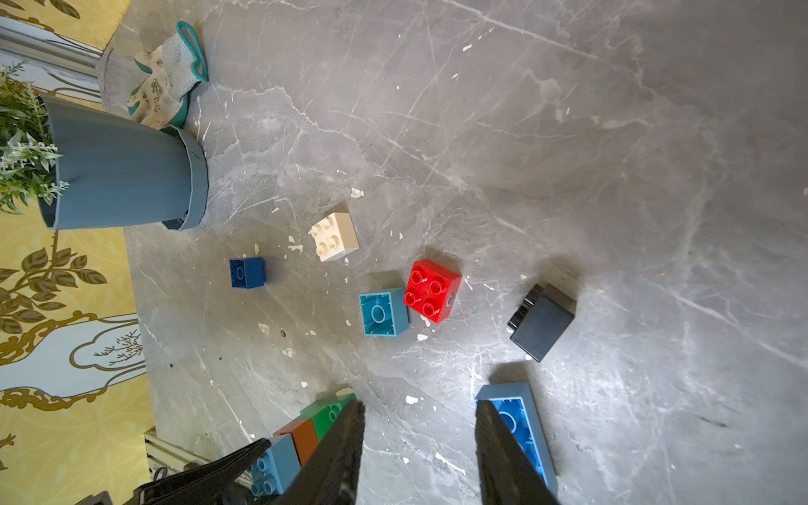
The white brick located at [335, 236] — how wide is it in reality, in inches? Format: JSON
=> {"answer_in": 1.4}
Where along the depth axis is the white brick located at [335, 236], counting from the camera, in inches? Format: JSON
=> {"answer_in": 9.6}
